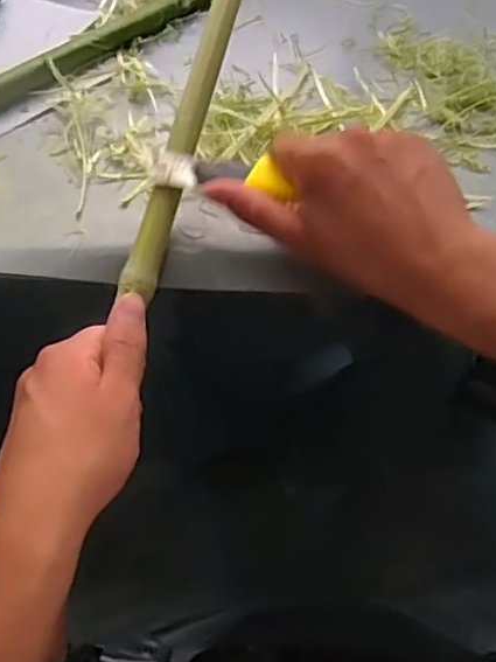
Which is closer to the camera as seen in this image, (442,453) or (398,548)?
(398,548)

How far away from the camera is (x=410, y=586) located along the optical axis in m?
0.560

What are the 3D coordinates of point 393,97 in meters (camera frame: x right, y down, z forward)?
(0.115, -0.185, 0.531)

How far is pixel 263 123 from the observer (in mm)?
487

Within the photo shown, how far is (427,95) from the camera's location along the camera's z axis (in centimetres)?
54.5

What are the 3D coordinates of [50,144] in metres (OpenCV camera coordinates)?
(-0.138, -0.131, 0.463)

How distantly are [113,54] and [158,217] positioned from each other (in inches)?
8.44

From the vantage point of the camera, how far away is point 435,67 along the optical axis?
1.842 feet

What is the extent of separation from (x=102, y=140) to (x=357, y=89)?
0.690 ft

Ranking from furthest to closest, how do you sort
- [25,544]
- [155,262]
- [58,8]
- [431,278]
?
[58,8]
[155,262]
[431,278]
[25,544]

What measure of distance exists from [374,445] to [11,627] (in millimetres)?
476

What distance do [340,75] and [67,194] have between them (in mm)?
258

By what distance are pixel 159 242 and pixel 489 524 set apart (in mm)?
428

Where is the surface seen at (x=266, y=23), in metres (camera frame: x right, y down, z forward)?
(0.017, -0.277, 0.598)

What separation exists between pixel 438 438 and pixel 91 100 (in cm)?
45.7

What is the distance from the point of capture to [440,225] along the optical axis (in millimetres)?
348

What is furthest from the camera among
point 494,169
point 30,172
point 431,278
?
point 494,169

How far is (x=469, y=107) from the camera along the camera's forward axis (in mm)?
533

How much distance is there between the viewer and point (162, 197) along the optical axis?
0.396m

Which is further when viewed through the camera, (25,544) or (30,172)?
(30,172)

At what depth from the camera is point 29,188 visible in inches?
17.14

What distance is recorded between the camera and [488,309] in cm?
33.3

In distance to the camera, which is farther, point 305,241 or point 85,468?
point 305,241
